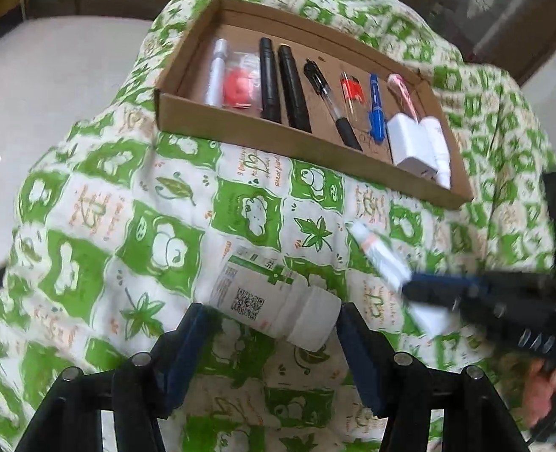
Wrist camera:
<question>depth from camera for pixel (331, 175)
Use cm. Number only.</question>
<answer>19.2</answer>
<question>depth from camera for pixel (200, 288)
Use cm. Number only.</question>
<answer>12.5</answer>
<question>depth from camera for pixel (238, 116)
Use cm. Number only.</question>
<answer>14.3</answer>
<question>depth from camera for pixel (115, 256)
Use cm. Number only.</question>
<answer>10.9</answer>
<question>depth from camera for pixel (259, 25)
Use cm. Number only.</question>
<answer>23.4</answer>
